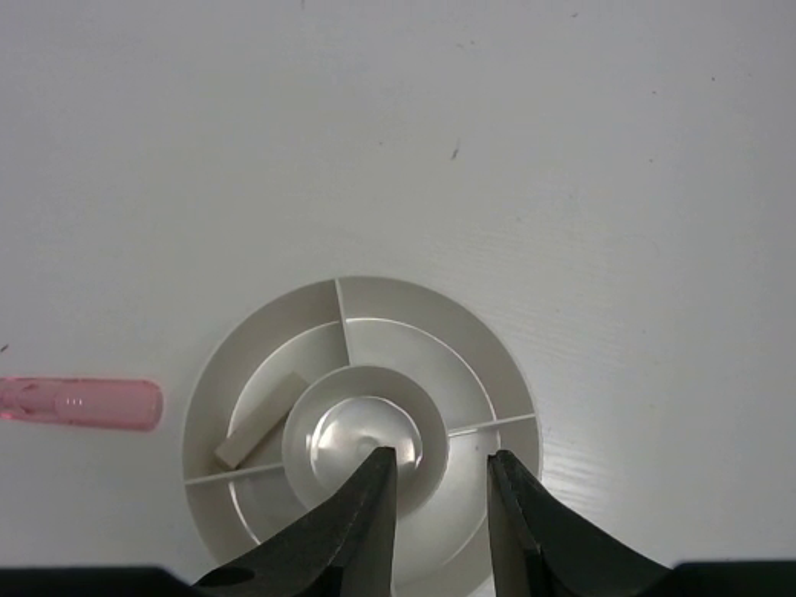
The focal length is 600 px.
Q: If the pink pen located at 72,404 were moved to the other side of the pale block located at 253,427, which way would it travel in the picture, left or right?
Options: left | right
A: right
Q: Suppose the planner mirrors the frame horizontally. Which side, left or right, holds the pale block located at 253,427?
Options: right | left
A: right
